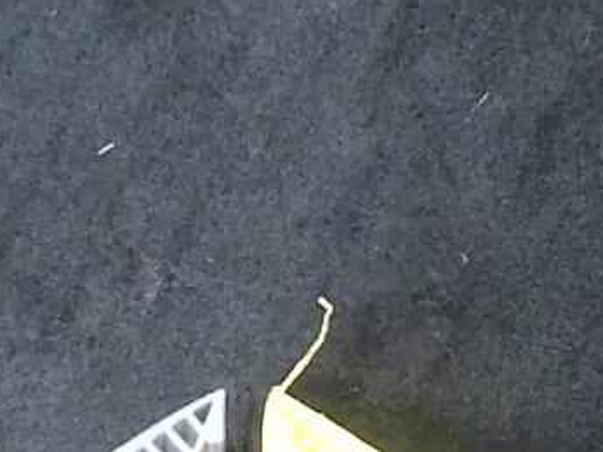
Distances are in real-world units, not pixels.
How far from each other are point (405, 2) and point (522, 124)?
31 mm

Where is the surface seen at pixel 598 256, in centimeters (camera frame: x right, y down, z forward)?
(5.2, 0.5, 14.0)

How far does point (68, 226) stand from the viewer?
0.147 metres

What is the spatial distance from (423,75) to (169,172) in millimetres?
50

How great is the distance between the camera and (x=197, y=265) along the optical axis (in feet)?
0.472

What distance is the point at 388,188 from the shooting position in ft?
0.474

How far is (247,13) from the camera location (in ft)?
0.498

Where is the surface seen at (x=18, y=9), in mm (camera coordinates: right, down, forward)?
(-54, -41, 154)

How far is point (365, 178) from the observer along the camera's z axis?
0.145m

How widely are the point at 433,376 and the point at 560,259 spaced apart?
30 mm

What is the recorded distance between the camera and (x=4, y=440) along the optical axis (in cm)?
14.1

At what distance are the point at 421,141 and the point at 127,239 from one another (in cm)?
5.7

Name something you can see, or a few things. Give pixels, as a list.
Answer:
- thin yellow thread [315, 346]

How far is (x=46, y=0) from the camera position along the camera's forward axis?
6.07 inches

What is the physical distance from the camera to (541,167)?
142 mm
